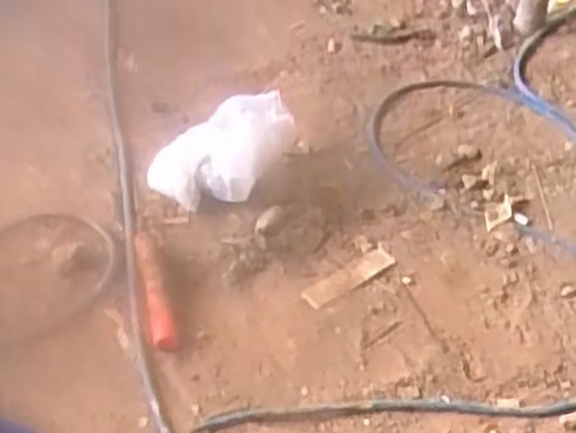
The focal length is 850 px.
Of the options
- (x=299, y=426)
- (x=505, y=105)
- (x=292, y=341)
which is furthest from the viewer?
(x=505, y=105)

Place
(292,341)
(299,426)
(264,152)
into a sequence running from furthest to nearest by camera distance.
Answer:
(264,152), (292,341), (299,426)

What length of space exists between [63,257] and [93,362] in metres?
0.17

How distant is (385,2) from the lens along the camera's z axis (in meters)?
1.61

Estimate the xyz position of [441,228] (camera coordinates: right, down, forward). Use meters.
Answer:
(0.197, 0.015, 1.073)

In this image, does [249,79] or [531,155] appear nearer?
[531,155]

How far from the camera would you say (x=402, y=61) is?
4.680ft

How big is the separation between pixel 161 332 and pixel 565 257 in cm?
50.5

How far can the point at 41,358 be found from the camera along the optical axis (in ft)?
3.16

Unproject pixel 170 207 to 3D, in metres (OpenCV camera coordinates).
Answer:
(-0.149, -0.010, 1.094)

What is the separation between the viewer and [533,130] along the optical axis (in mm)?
1259

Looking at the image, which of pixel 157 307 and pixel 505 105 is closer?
pixel 157 307

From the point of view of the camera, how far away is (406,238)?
1.06 m

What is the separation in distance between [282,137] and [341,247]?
159 mm

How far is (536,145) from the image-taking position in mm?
1217

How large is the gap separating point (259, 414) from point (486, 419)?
239mm

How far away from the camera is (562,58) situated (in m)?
1.45

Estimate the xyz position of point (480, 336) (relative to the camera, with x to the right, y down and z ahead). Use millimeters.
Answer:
(222, 137, 958)

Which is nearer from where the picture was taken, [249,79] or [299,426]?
[299,426]

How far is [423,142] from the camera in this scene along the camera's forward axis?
4.011ft

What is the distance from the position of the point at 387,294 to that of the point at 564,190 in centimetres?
33.3

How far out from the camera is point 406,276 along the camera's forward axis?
1010 millimetres

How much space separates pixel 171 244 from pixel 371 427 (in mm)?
359
